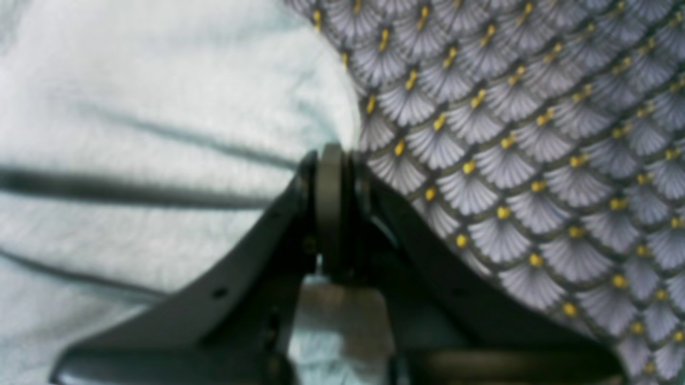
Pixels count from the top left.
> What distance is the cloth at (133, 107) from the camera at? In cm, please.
The depth is 13.9 cm.
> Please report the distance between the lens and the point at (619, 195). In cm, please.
I'd estimate 16.3 cm.
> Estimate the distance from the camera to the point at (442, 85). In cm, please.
Depth: 16.6 cm.
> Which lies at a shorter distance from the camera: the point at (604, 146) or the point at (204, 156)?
It's the point at (204, 156).
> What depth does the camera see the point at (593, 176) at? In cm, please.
16.4 cm from the camera.
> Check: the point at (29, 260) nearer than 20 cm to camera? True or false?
true
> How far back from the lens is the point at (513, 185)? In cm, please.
Looks like 16.1 cm.
